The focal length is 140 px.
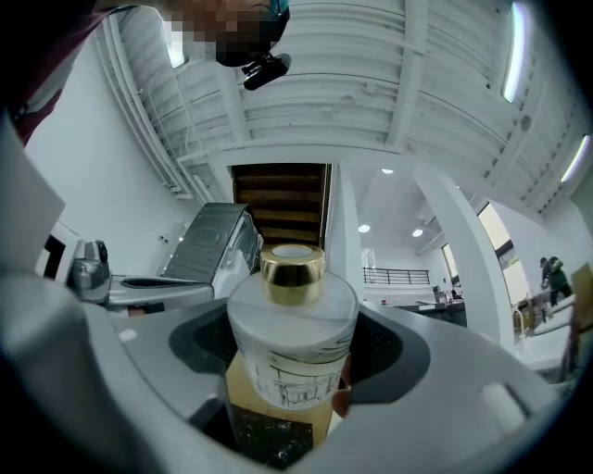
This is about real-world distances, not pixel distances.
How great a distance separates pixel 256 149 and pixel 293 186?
2.127ft

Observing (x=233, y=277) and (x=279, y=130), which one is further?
(x=279, y=130)

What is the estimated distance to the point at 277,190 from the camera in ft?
6.152

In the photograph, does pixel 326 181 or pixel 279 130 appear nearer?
pixel 279 130

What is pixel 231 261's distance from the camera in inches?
38.79

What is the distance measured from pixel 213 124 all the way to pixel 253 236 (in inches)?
60.19

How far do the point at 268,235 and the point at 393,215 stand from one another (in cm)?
486.4

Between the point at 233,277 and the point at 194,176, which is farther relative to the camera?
the point at 194,176

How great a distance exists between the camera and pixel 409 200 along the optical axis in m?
4.027

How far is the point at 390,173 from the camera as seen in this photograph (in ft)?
11.414

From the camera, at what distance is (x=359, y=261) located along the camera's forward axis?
0.762m

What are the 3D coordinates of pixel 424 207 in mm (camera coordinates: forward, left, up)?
(4052, -4611, 891)

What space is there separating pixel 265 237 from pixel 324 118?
1690 mm

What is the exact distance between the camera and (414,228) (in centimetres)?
490.8

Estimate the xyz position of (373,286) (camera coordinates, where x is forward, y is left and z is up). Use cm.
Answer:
(553.0, -334.5, -238.4)

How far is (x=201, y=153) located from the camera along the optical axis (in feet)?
4.550

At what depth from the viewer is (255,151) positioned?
1.401 meters
